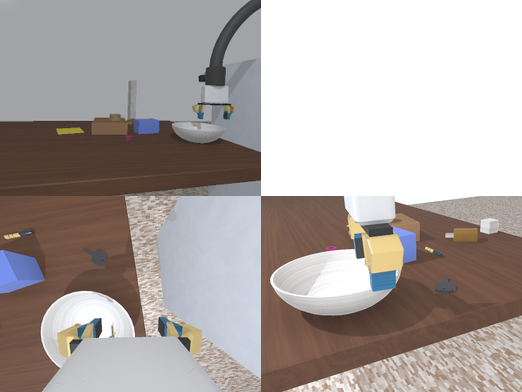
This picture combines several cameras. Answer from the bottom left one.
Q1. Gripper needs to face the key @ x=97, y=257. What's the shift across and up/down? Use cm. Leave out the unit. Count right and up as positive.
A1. -6.3, 10.8

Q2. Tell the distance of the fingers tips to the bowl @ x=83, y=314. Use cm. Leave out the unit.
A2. 11.5

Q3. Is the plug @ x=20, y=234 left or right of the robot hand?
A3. left

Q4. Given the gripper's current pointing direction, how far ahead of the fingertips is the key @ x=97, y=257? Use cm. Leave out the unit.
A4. 6.1

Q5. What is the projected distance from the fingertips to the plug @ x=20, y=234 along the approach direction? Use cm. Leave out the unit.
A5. 5.6

